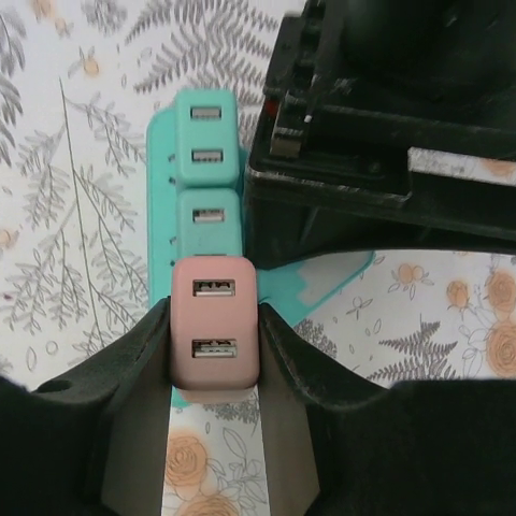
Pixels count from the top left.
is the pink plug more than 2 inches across no
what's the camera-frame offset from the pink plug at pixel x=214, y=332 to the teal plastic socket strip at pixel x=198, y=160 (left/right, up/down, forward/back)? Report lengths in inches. left: 0.3; up: 2.3; forward: 1.8
